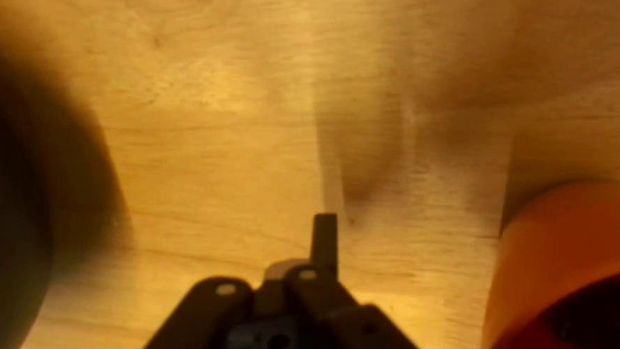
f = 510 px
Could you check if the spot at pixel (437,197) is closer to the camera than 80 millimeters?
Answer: no
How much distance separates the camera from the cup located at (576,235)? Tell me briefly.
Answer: Roughly 123 millimeters.
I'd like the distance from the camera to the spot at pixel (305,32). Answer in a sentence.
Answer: I'd say 167 millimeters.
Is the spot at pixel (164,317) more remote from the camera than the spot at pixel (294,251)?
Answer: yes
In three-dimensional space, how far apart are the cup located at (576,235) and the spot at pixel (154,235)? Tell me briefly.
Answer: About 169 millimeters apart.
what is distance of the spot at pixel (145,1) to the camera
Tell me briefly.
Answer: 180 millimeters or so.
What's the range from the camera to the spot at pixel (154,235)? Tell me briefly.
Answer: Looks like 226 millimeters.
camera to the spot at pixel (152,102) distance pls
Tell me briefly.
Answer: About 197 millimeters.
